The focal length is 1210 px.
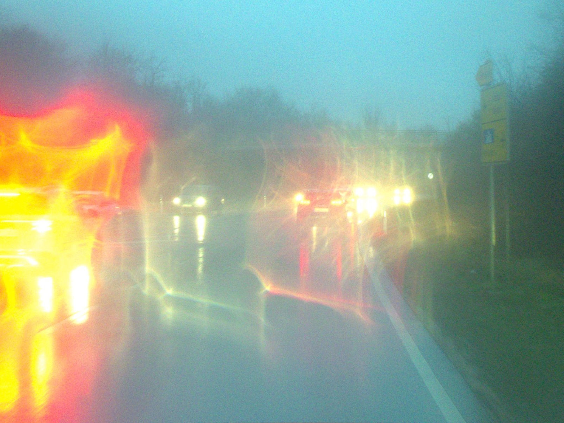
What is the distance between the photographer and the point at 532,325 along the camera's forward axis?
539 inches

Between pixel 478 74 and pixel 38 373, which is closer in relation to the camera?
pixel 38 373

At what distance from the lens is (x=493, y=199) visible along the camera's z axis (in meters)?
19.3

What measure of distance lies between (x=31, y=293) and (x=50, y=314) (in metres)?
0.40

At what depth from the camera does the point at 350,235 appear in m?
41.5

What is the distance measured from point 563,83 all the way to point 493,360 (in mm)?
21075

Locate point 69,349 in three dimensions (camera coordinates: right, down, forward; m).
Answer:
(-3.13, 2.01, 17.83)

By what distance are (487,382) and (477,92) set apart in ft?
33.3

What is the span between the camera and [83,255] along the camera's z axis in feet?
57.9

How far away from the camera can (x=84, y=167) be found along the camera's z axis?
17924 millimetres

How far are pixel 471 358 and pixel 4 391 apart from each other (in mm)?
8453

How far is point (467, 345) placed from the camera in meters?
12.7

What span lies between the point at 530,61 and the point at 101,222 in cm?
720

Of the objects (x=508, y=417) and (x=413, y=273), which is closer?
(x=508, y=417)

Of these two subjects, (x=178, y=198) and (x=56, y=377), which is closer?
(x=56, y=377)

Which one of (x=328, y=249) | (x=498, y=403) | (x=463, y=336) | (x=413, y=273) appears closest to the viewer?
(x=498, y=403)

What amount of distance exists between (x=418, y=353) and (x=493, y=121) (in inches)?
345

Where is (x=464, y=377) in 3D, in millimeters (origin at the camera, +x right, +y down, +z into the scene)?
(1554, 1410, 10297)

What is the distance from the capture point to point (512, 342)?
485 inches

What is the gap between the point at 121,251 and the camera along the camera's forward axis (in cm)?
1779

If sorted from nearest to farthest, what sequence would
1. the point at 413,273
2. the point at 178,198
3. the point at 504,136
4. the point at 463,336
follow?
1. the point at 463,336
2. the point at 504,136
3. the point at 413,273
4. the point at 178,198

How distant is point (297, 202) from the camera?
41723 millimetres

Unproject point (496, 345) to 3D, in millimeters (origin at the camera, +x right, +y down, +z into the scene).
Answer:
(2143, 1339, 12079)
